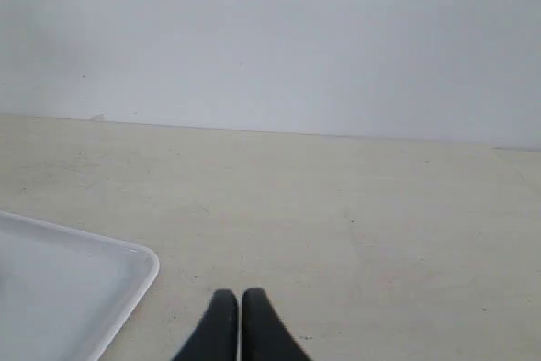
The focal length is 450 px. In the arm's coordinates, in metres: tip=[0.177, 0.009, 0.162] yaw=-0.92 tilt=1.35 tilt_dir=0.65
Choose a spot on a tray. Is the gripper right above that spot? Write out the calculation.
Tray: pixel (63, 300)
Where the gripper would land: below the image
Error right in the image: about -0.136 m
Error up in the image: about 0.176 m
Image right, in the arm's axes = (cos(yaw), sin(yaw)) = (cos(-0.92), sin(-0.92)) = (0.606, -0.796)
Image up, in the arm's axes = (-sin(yaw), cos(yaw)) = (0.796, 0.606)
Move = error right * image right + error up * image up = -0.136 * (0.606, -0.796) + 0.176 * (0.796, 0.606) = (0.058, 0.215) m
Goal = tip + move = (0.177, 0.009) + (0.058, 0.215) = (0.235, 0.224) m
Length of the move = sqrt(0.058^2 + 0.215^2) = 0.223 m
Lined up (within 0.02 m)? 0.223 >= 0.02, so no
